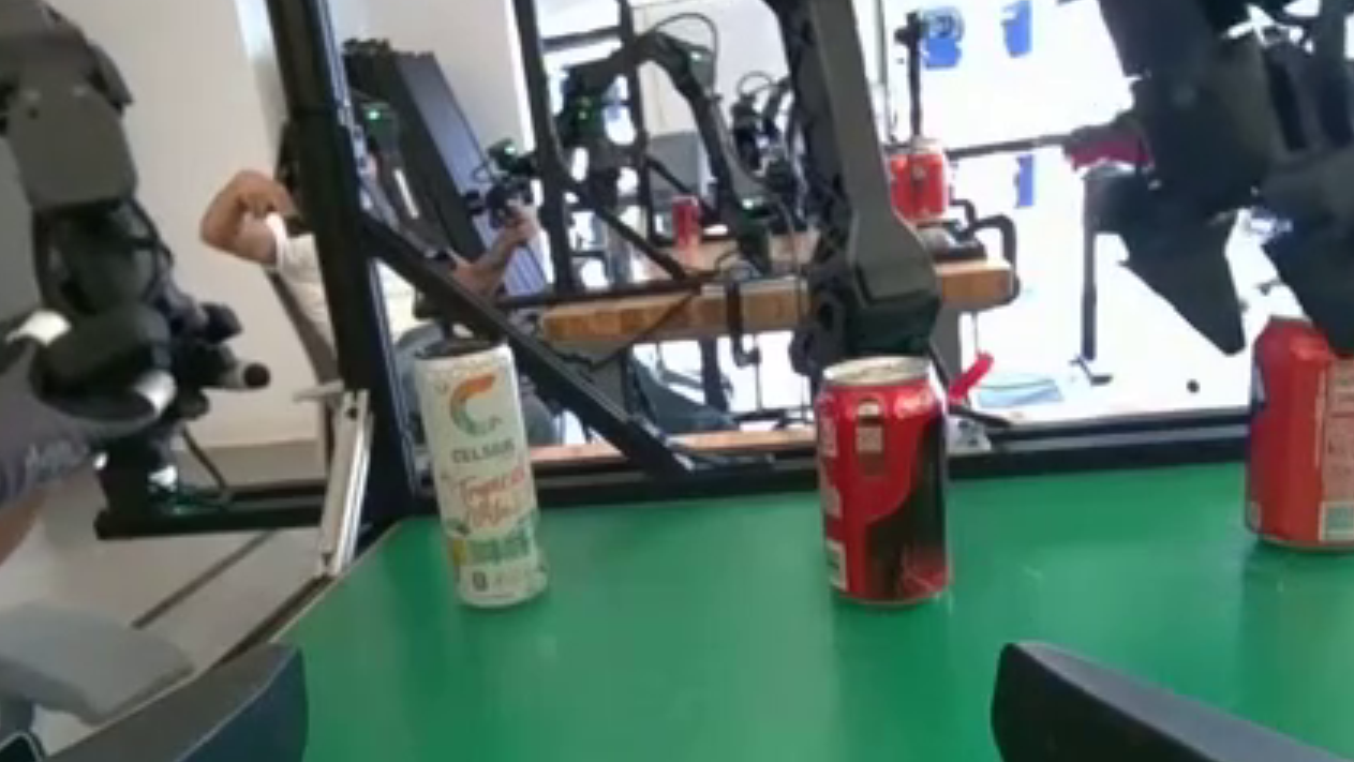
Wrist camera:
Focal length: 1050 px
(1) Measured horizontally, which side edge of the photo is a shorter distance from the silver can @ [471, 413]: left or right?
Solution: left
(2) Someone named the side of the silver can @ [471, 413] that the red can @ [879, 397] is on and got it right. Which side did they name, right or left?
Solution: right
